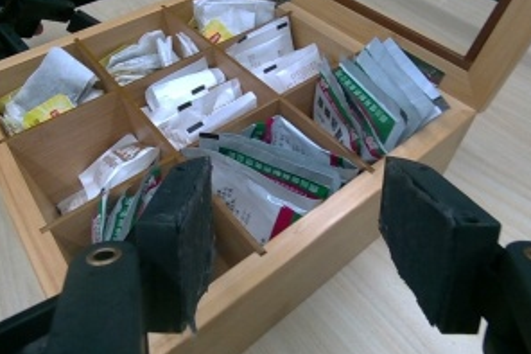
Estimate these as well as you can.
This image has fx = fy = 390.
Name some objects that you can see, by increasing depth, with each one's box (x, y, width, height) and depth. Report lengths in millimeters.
white paper packet: [79, 133, 81, 66], 222 mm
white paper packet: [163, 92, 94, 57], 235 mm
white paper packet: [145, 68, 81, 42], 250 mm
white paper packet: [253, 43, 68, 50], 276 mm
white paper packet: [226, 16, 68, 52], 286 mm

